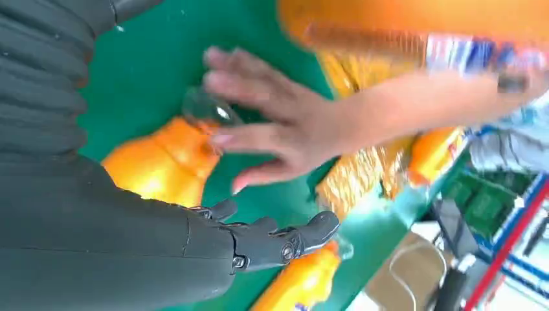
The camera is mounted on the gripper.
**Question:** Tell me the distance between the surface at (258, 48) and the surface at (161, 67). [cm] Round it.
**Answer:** 9 cm.

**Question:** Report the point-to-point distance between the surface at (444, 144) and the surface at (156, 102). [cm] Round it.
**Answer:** 48 cm.

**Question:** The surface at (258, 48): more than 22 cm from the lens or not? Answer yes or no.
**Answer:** Yes.

